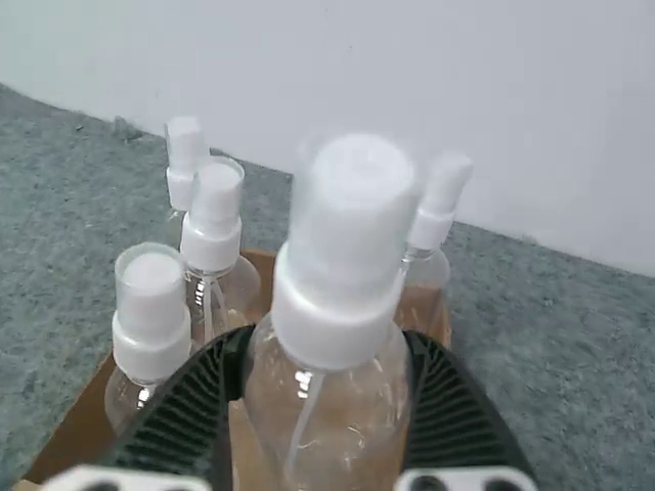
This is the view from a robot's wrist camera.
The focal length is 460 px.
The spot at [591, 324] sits 15.5 inches from the camera.
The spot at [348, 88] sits 17.6 inches from the camera.
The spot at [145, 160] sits 19.9 inches from the camera.
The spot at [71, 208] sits 17.5 inches from the camera.
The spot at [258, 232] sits 18.1 inches from the camera.
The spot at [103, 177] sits 18.9 inches from the camera.
